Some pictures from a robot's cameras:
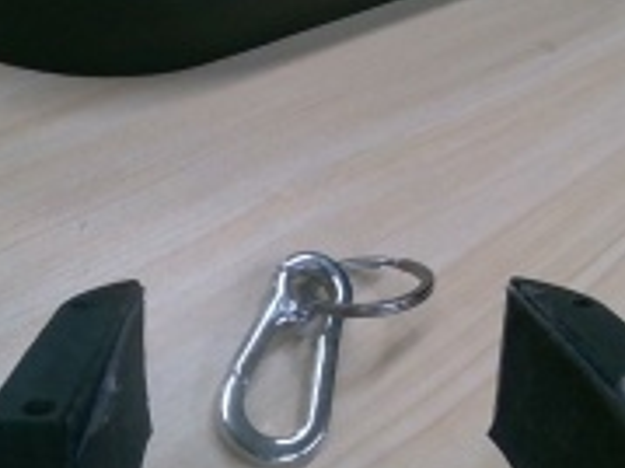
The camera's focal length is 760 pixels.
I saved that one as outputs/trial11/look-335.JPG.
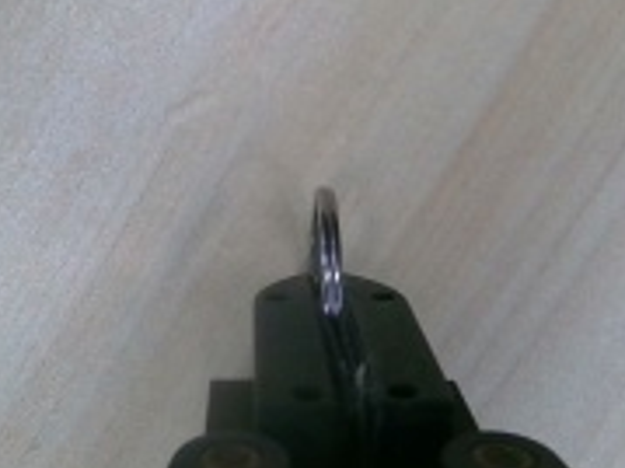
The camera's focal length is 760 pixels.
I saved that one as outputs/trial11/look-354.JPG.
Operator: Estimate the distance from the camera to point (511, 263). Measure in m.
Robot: approx. 0.125 m
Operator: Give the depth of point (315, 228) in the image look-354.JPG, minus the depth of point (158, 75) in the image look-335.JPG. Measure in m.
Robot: -0.082 m
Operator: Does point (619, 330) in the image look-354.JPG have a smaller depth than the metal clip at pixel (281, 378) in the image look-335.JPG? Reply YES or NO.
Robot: YES
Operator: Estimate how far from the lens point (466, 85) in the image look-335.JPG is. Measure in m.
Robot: approx. 0.238 m
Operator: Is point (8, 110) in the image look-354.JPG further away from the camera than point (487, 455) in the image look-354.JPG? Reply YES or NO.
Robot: YES
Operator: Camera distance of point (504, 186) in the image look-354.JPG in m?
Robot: approx. 0.124 m
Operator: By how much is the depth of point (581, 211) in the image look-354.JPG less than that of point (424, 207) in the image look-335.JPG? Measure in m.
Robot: 0.078 m
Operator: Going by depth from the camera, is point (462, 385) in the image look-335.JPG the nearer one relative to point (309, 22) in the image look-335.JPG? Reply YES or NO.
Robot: YES
